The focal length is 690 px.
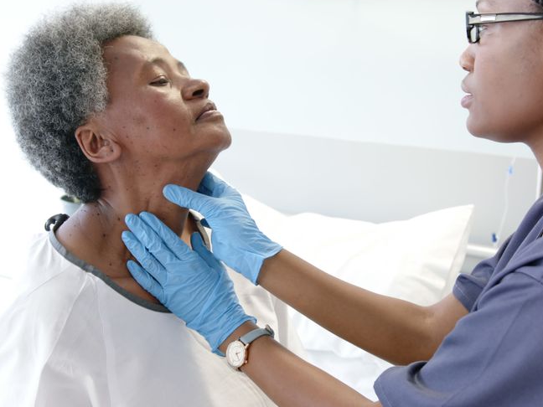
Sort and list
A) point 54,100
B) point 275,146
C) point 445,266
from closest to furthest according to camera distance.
point 54,100
point 445,266
point 275,146

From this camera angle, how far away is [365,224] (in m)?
2.05

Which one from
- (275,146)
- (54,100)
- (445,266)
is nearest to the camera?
(54,100)

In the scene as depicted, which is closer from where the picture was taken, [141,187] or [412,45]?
[141,187]

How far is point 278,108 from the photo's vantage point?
7.45ft

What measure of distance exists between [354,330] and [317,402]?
10.7 inches

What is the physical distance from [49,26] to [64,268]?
0.42m

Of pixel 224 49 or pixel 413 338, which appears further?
pixel 224 49

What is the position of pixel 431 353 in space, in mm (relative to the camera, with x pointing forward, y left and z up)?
(1260, -292, -275)

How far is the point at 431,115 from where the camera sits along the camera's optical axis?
2026 millimetres

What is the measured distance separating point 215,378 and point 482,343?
52 centimetres

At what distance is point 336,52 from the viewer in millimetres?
2119

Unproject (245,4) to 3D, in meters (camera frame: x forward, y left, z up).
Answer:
(2.24, 0.09, 0.65)

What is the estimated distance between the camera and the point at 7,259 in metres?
2.10

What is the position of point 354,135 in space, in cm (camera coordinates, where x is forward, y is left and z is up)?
(216, -26, 21)

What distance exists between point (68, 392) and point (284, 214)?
1305 millimetres

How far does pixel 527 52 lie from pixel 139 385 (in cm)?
77

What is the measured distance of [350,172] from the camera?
7.24ft

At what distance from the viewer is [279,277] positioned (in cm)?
117

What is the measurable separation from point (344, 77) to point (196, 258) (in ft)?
3.63

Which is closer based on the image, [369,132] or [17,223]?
[369,132]

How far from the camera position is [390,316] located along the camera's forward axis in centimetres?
125

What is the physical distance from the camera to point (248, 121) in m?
2.35
